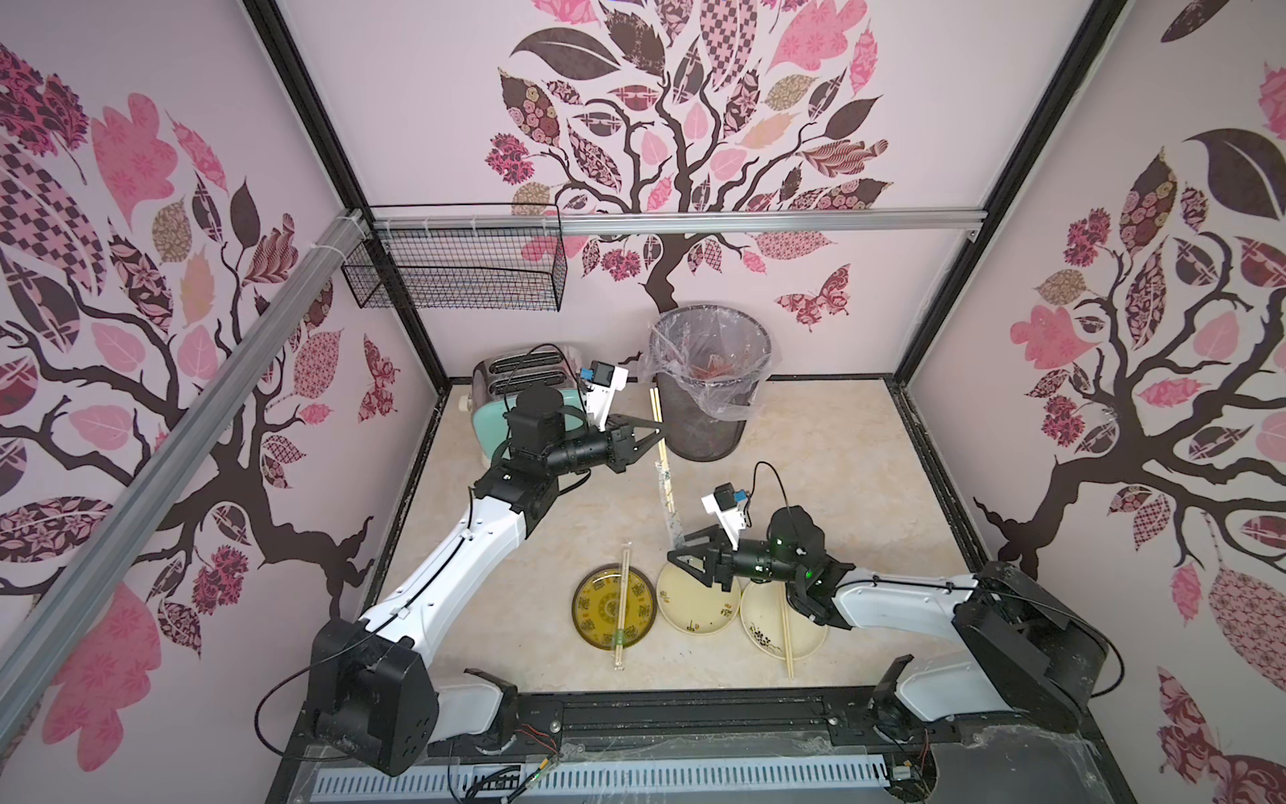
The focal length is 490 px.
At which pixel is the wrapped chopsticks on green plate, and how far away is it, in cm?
(625, 577), 88.4 cm
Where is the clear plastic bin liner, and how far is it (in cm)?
(720, 355), 107.0 cm
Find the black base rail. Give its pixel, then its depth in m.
(674, 718), 0.766 m
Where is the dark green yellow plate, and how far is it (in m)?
(597, 597), 0.883 m
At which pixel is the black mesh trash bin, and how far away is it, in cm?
(709, 362), 109.4 cm
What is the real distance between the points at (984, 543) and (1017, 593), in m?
0.630
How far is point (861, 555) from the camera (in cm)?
94.3
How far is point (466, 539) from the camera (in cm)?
50.4
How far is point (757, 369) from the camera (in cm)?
87.8
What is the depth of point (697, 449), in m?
1.049
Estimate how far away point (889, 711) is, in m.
0.659
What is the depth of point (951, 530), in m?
0.972
